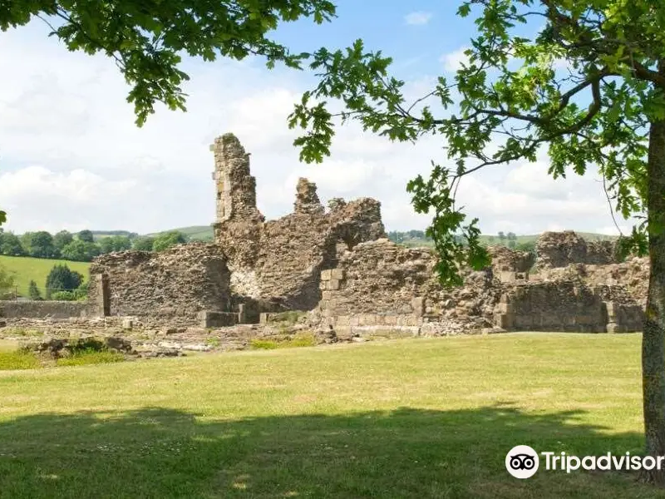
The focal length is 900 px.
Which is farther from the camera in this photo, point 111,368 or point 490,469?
point 111,368

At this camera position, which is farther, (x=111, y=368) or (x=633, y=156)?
(x=111, y=368)

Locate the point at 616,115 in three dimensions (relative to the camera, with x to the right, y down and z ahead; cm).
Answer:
(198, -93, 631)

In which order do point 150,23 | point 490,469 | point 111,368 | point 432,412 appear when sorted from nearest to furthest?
1. point 150,23
2. point 490,469
3. point 432,412
4. point 111,368

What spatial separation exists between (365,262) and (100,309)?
1480 centimetres

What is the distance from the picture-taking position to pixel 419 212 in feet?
30.5

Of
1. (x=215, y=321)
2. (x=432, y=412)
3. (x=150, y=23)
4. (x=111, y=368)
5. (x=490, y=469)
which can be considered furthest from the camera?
(x=215, y=321)

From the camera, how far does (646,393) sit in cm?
856

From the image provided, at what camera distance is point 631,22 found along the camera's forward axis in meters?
7.56

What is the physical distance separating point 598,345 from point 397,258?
332 inches

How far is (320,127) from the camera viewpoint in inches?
365

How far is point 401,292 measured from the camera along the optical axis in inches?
1063

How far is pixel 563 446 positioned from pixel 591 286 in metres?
19.3

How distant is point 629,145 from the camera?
8663mm

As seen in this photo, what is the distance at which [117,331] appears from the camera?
3056cm

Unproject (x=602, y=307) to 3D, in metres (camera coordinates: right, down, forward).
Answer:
(8.31, 1.78, 27.90)

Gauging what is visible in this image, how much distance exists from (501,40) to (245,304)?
25990 mm

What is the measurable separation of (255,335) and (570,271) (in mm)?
11884

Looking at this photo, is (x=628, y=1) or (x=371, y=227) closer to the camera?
(x=628, y=1)

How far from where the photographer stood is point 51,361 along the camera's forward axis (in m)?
20.5

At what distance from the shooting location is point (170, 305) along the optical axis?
37.3m

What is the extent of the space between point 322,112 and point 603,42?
281 cm

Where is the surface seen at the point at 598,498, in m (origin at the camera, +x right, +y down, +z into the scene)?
(2.46, 2.31, 8.38)
